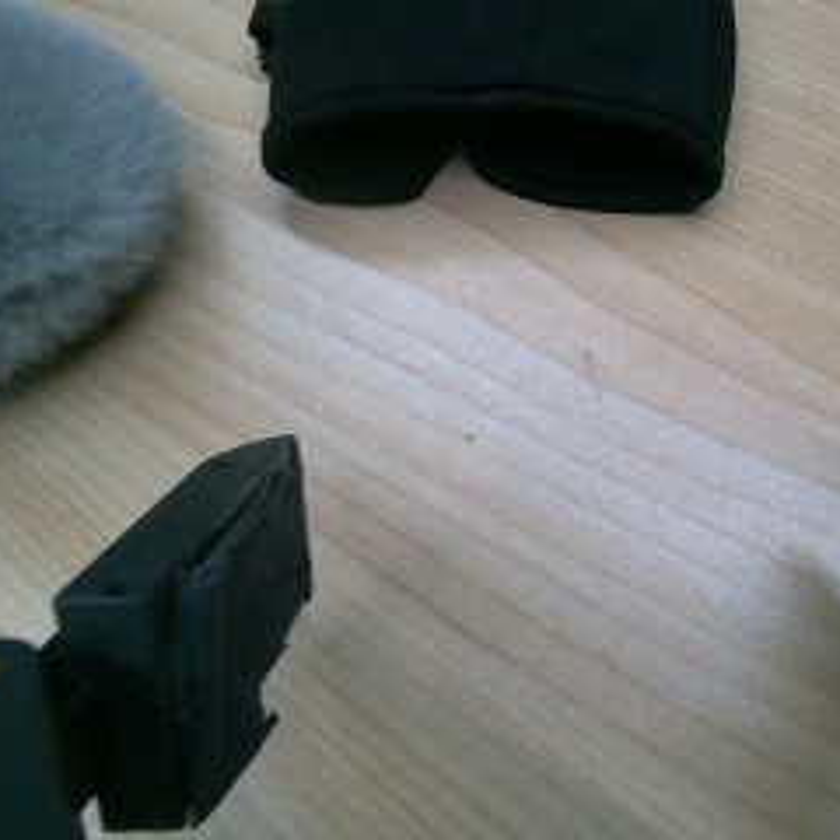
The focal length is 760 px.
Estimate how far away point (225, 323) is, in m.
0.131
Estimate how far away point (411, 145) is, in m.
0.145
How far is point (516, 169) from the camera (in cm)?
14.3
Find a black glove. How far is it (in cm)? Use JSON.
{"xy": [509, 96], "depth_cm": 12.4}
